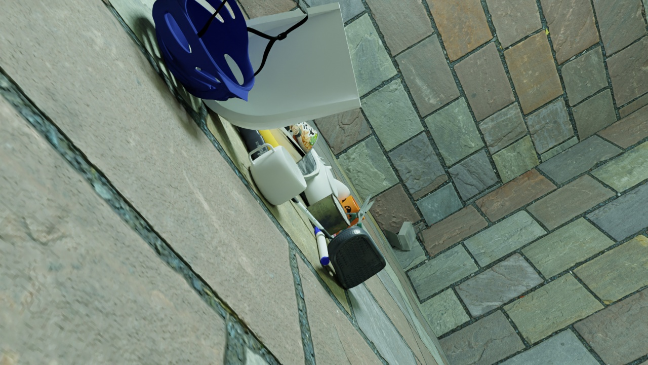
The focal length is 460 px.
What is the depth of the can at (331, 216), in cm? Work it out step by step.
Edges: (320, 199), (337, 233)
Actual span: about 9.0 cm
Span in the image = sqrt((337 - 320)^2 + (233 - 199)^2) = 38 px
Depth = focal length * actual span / span in the image = 460 * 9.0 / 38 = 108.9 cm
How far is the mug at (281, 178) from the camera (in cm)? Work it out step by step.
Edges: (260, 146), (290, 199)
Actual span: about 10.9 cm
Span in the image = sqrt((290 - 260)^2 + (199 - 146)^2) = 61 px
Depth = focal length * actual span / span in the image = 460 * 10.9 / 61 = 82.2 cm
